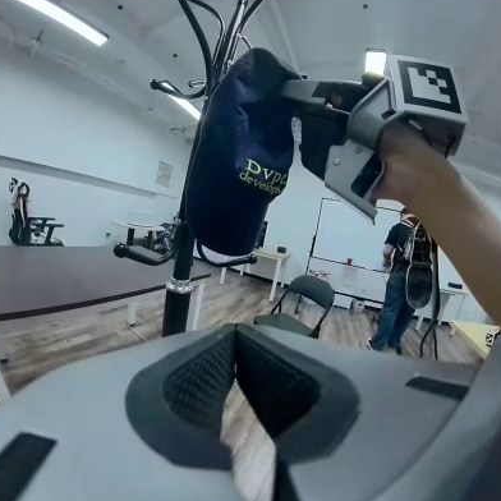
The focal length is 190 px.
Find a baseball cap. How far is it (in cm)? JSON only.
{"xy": [243, 157], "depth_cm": 19.7}
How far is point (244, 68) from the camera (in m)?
0.185
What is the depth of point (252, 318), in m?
2.240
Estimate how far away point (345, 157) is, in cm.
15.6
